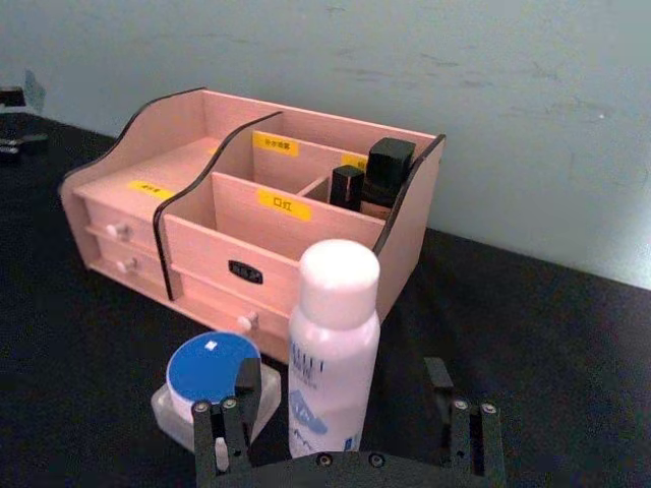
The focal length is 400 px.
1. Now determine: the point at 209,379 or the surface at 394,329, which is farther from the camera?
the surface at 394,329
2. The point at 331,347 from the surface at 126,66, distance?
about 61.7 cm
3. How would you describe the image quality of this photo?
The photo is somewhat soft and grainy, so the small print on the bottle is hard to read.
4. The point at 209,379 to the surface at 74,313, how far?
about 18.8 cm
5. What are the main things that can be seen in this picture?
There is a pink desktop organizer with drawers, a white bottle, a round blue-lidded container, two dark-capped items in the organizer, and part of a black gripper.
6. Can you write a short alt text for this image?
A black robotic gripper in front of a white bottle and a blue-lidded container, with a pink cosmetics organizer behind them on a dark surface.
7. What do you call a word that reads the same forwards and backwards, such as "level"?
A word that reads the same in both directions is called a palindrome.
